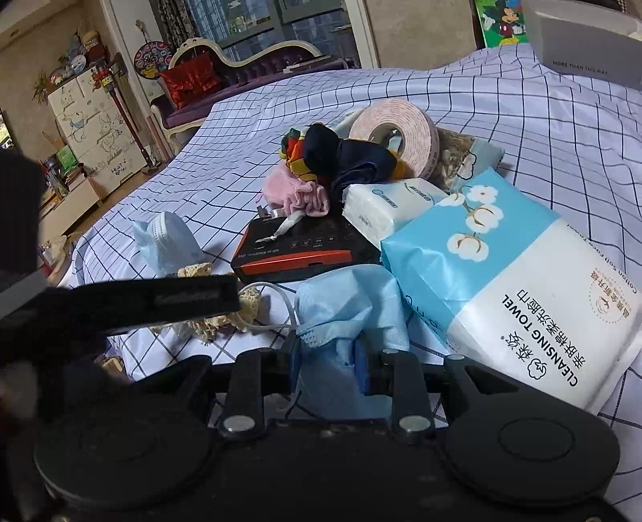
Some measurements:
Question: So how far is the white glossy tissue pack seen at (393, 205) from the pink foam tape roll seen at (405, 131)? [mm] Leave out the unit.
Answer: 96

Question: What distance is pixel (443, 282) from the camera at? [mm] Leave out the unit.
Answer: 135

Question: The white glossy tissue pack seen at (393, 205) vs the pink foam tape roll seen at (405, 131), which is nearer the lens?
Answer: white glossy tissue pack

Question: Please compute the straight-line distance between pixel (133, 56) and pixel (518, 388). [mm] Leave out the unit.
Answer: 2853

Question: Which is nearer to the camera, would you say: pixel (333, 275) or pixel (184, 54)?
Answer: pixel (333, 275)

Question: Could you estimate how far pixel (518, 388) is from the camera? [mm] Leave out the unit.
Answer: 65

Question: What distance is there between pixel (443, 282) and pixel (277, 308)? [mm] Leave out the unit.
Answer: 129

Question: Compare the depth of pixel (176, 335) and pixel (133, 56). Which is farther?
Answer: pixel (133, 56)

